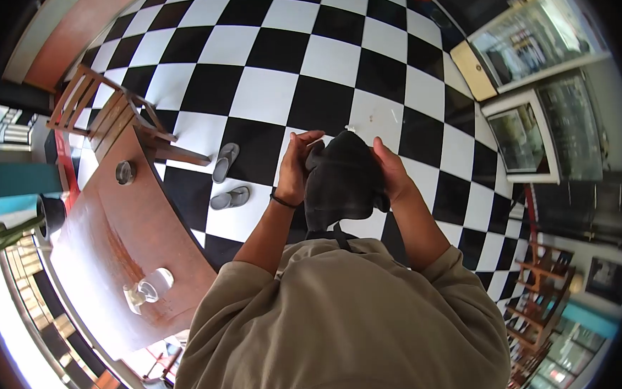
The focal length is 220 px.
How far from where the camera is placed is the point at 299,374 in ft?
0.498

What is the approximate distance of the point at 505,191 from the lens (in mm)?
1665

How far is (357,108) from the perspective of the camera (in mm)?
1403

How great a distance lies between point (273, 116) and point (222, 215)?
0.715 meters

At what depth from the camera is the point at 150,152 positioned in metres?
0.595

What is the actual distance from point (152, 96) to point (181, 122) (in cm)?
40.4

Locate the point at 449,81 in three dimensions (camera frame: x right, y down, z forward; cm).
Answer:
(125.8, -102.4, 149.0)

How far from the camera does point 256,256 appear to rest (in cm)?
36.6

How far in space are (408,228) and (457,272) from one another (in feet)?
0.414

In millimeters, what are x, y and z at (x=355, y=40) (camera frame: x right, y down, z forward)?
(348, -1188, 1354)

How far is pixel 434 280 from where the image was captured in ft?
0.997

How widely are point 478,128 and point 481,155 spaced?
0.833 ft

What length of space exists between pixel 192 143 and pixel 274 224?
1.240 metres

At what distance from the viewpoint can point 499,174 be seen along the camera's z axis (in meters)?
1.618

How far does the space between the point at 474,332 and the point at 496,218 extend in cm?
229.9

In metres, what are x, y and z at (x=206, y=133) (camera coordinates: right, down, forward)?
(-0.697, -0.414, 1.313)

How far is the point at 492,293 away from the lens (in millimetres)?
1672

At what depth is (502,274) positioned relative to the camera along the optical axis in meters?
1.698
